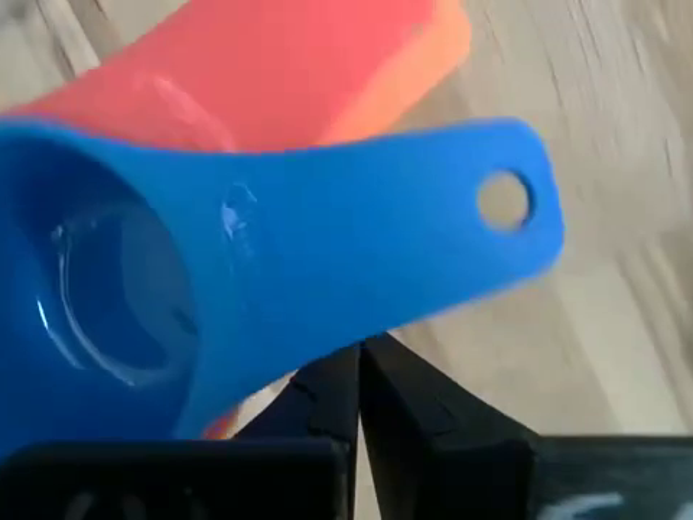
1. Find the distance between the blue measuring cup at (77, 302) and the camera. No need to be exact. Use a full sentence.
The distance from the camera to the blue measuring cup at (77, 302) comes out to 116mm.
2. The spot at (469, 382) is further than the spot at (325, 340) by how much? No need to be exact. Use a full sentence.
In this image, the spot at (469, 382) is behind the spot at (325, 340) by roughly 60mm.
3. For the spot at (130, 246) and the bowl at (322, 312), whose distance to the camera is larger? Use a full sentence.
Of the spot at (130, 246) and the bowl at (322, 312), the one sitting further away is the spot at (130, 246).
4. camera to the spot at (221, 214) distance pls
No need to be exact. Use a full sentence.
The image puts the spot at (221, 214) at a depth of 75mm.
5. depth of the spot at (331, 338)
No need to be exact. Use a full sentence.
The distance from the camera to the spot at (331, 338) is 81mm.
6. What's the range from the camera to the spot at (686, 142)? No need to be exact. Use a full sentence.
The spot at (686, 142) is at a depth of 125mm.
